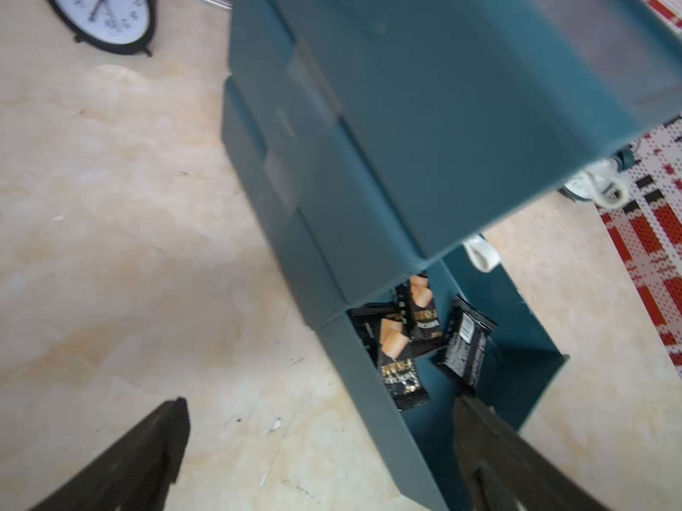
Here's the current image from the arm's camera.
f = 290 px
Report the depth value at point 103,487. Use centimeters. 6.1 centimetres
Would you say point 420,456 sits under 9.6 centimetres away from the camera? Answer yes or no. no
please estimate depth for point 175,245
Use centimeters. 23.1 centimetres
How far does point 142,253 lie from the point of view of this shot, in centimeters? 21.8 centimetres
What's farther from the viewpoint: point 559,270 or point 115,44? point 559,270
